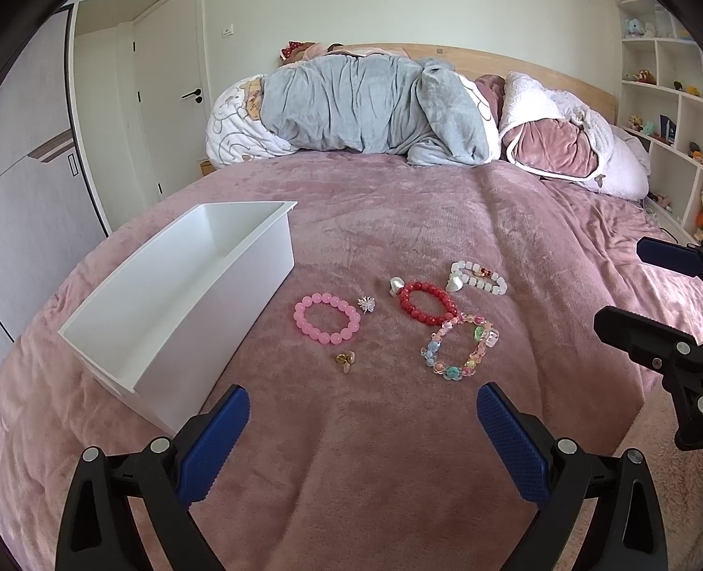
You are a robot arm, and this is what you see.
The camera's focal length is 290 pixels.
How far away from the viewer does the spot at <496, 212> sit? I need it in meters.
0.487 meters
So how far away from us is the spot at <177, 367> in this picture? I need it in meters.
0.190 meters
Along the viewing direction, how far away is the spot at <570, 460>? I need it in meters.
0.048 meters
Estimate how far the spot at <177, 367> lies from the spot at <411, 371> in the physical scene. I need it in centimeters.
20.0 centimeters
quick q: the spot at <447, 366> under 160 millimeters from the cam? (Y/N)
N
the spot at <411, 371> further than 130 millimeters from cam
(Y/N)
Y
